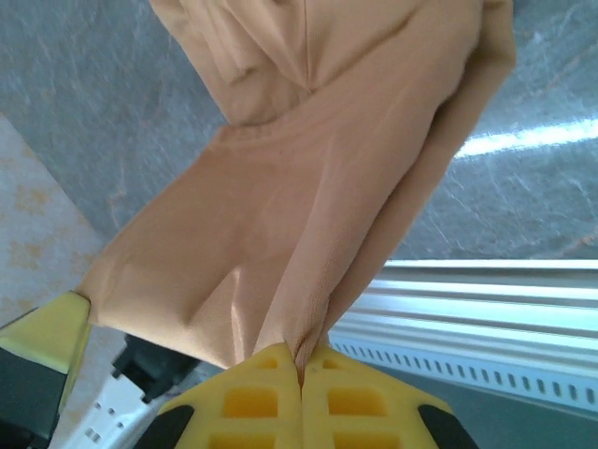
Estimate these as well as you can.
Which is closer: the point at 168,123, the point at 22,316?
The point at 22,316.
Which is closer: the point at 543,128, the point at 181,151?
The point at 543,128.
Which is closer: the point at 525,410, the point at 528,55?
The point at 528,55.
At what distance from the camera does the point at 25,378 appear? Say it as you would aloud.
Eighteen centimetres.
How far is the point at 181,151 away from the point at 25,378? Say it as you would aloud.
Twenty-five centimetres.
